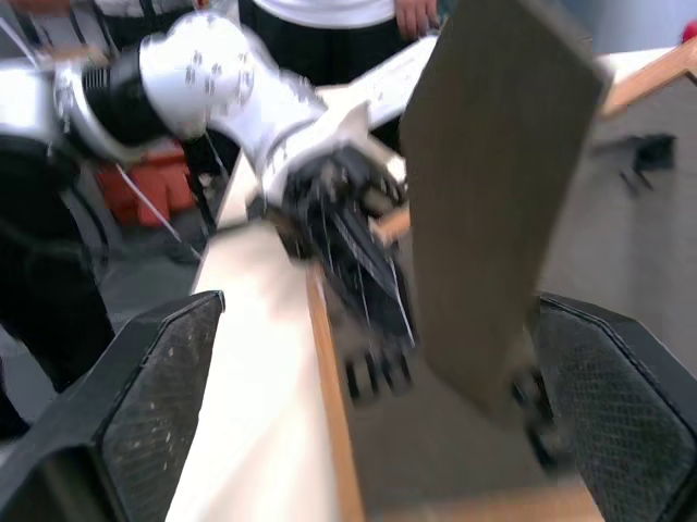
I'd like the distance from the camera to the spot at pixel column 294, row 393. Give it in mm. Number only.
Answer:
233
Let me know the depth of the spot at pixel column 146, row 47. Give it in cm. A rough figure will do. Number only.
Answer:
27
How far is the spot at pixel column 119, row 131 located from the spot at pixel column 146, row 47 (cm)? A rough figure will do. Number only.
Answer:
6
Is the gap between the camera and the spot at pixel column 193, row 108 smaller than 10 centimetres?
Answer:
no
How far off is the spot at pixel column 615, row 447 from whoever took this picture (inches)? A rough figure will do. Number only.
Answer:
3
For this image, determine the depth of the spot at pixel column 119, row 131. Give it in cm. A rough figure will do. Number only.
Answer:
28
